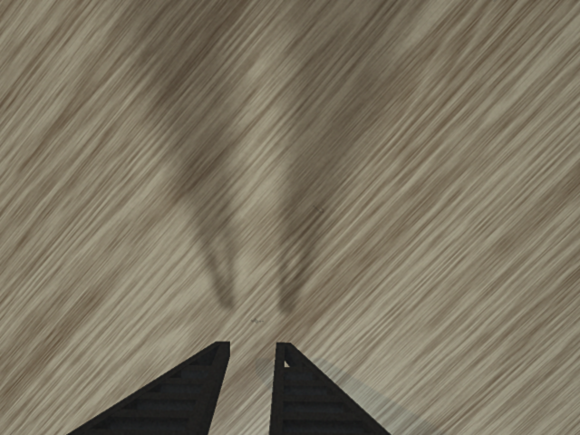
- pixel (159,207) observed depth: 128 millimeters
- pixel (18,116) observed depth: 126 millimeters
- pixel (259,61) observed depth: 121 millimeters
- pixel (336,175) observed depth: 125 millimeters
